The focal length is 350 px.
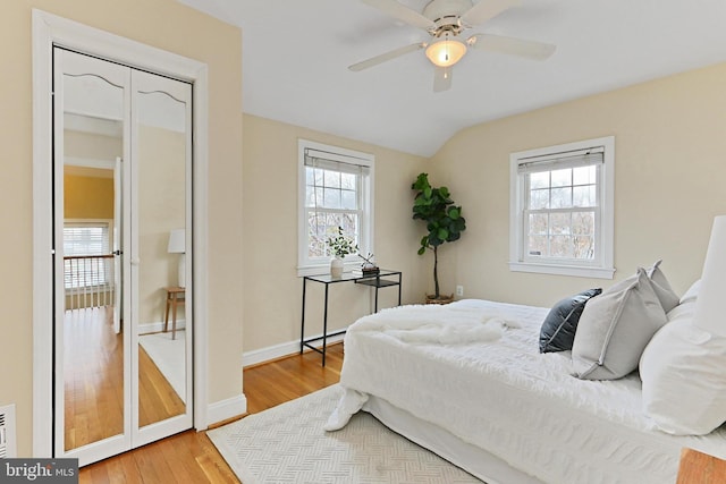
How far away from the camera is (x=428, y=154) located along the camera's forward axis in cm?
466

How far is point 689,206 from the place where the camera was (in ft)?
9.33

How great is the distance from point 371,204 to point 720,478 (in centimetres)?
357

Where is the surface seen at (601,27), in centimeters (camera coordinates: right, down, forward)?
(165, -148, 239)

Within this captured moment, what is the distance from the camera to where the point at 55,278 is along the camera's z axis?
1692 millimetres

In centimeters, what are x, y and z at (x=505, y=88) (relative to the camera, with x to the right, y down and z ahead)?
(135, -145, 328)

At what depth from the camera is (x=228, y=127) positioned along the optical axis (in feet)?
7.29

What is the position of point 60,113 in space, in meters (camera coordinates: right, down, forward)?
(-1.49, -0.63, 1.70)

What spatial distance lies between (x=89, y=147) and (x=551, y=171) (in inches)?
155

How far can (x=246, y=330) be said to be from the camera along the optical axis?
10.3ft

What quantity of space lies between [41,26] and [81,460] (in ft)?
6.98

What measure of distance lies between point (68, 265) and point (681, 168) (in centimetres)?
435

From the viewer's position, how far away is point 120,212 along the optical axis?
1.91 metres

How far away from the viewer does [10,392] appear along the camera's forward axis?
5.13 ft

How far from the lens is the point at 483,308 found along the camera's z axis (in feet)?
8.58

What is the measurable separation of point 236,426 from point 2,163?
1.82 m

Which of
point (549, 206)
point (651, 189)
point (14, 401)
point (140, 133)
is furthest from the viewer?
point (549, 206)

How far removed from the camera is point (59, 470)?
1562mm

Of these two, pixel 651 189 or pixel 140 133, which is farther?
pixel 651 189

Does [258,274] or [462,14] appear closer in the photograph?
[462,14]

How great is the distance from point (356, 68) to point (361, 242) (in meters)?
2.25

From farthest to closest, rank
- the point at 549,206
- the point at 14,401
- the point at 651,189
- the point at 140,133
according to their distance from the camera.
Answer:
the point at 549,206 → the point at 651,189 → the point at 140,133 → the point at 14,401
